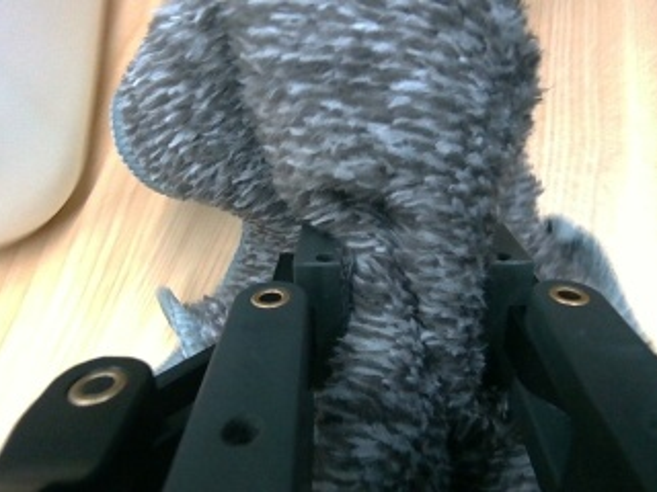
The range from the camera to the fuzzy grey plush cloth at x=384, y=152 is 79 millimeters.
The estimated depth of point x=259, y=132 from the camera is 93 millimeters.
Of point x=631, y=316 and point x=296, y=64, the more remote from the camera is point x=631, y=316.
